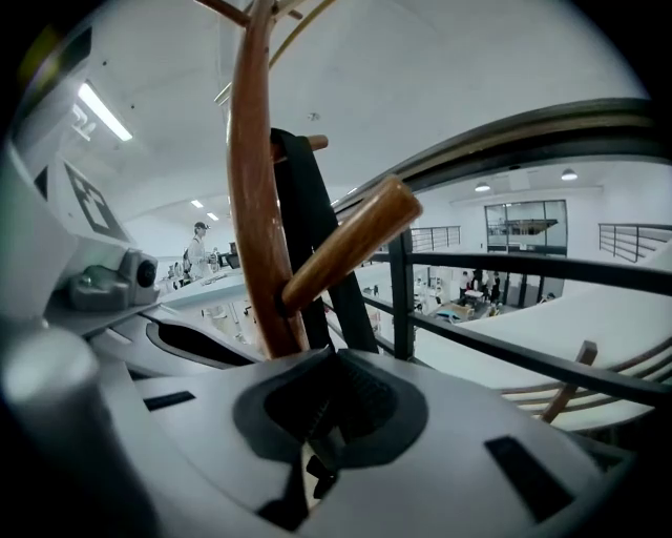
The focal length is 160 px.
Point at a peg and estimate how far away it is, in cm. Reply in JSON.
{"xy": [345, 243], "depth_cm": 5.8}
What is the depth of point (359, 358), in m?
0.086
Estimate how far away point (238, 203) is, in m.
0.082
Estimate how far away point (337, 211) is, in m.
0.647
